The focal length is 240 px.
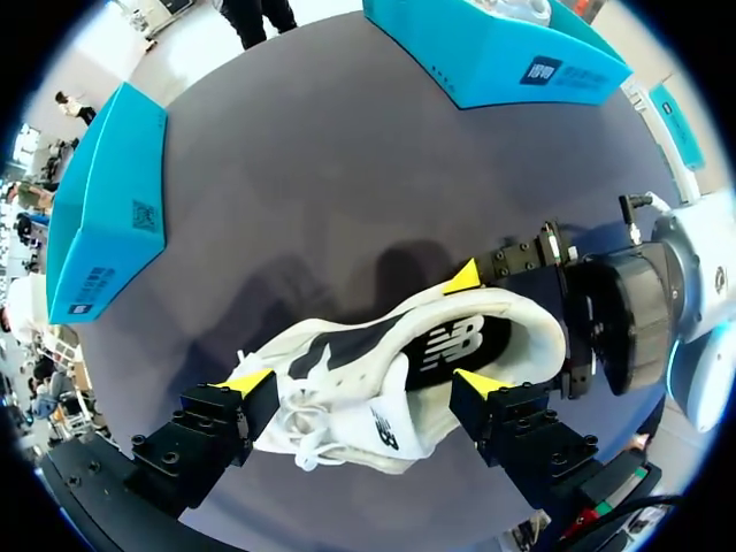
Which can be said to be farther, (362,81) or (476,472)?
(362,81)

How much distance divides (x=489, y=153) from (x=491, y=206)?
0.212ft

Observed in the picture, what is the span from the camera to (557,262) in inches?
4.96

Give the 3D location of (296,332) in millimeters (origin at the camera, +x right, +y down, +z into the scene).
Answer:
(-63, 46, 211)

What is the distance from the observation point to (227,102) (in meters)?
0.24

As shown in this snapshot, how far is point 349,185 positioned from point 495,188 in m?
0.15

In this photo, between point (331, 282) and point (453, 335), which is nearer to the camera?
point (453, 335)

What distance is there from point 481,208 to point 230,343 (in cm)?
29.8

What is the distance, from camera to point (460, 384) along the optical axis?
95 mm

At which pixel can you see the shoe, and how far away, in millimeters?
[397,373], 111 millimeters

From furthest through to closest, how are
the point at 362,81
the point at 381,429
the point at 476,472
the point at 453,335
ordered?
the point at 362,81 → the point at 476,472 → the point at 453,335 → the point at 381,429

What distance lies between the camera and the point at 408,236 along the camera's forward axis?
0.719ft

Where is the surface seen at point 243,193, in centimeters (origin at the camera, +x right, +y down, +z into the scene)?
(-13.7, -9.8, 23.5)

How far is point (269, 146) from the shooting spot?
234mm

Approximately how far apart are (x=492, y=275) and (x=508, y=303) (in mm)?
35

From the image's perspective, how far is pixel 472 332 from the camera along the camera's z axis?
6.91 inches

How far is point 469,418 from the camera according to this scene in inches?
3.26

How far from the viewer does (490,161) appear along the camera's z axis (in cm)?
21.3
